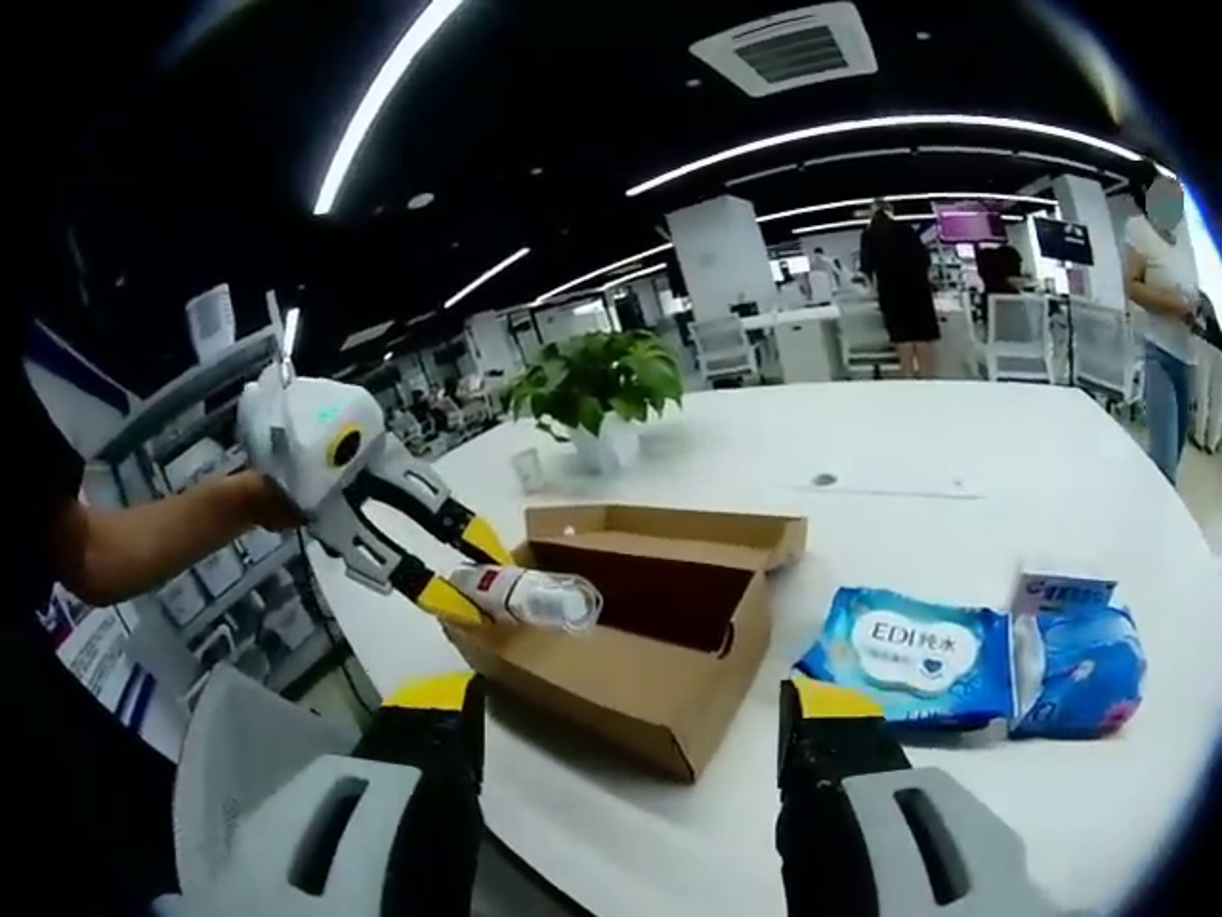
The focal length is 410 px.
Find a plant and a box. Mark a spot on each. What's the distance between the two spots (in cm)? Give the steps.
Plant: at (596, 373), depth ≈ 75.2 cm
Box: at (655, 682), depth ≈ 33.8 cm
Difference in the image plane ≈ 40.8 cm
Depth difference = 75.2 − 33.8 = 41.4 cm
Total distance = √(difference in the image plane² + depth difference²) = √(40.8² + 41.4²) = 58.1 cm
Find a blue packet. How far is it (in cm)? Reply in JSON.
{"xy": [930, 660], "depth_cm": 22.2}
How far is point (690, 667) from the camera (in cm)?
34.3
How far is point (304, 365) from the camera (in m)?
4.132
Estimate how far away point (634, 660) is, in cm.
37.2
